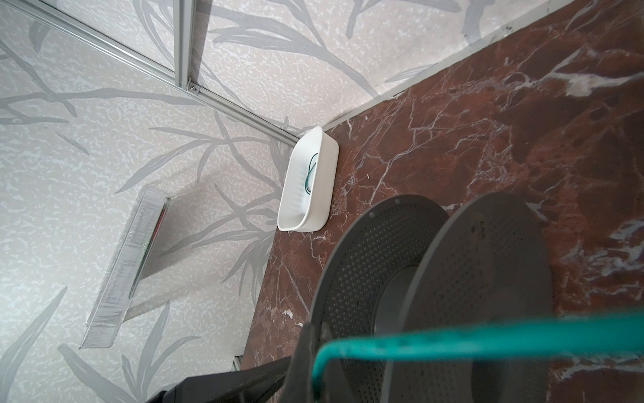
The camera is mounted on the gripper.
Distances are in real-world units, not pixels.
how far apart the spot at column 349, row 109 and the spot at column 343, row 49
Approximately 18.1 cm.
I'm wondering how far the spot at column 224, row 186 is from the spot at column 49, row 329.
Approximately 52.3 cm.
Depth-wise, the spot at column 249, row 139 or the spot at column 343, row 49: which comes first?
The spot at column 343, row 49.
